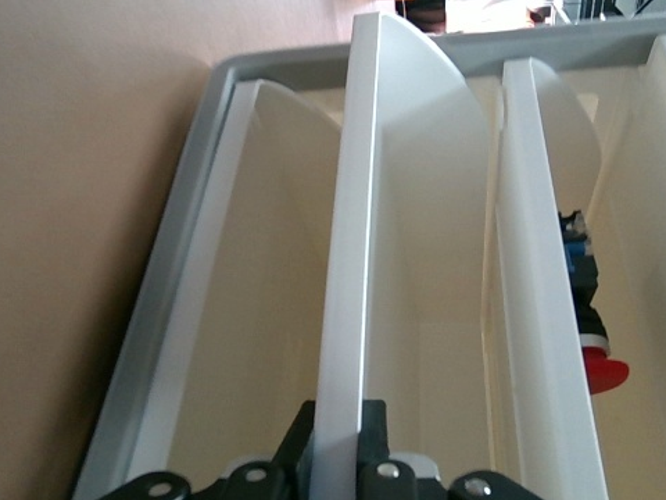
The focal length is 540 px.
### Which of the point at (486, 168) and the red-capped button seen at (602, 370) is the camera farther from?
The point at (486, 168) is more distant.

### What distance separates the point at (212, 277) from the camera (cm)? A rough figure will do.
I'd estimate 21 cm.

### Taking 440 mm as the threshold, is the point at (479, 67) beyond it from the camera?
no

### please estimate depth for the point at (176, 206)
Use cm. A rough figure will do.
Maybe 22 cm.

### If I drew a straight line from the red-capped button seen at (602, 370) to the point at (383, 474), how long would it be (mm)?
I'd say 131 mm.

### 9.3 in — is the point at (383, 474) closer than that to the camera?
yes

